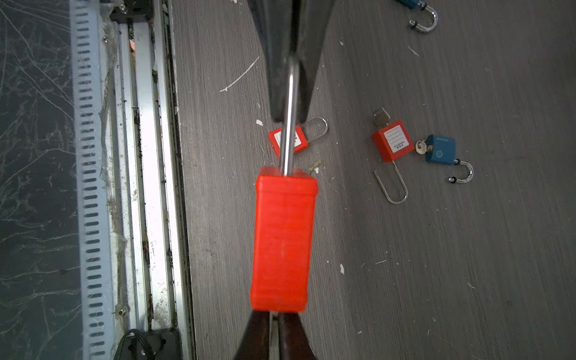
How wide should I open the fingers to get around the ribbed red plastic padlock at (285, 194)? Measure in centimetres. approximately 1.9 cm
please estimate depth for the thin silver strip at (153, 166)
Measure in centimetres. approximately 28.6 cm
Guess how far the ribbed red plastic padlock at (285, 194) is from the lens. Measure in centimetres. approximately 6.5 cm
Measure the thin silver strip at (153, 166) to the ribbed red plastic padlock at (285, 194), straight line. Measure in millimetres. approximately 283 mm
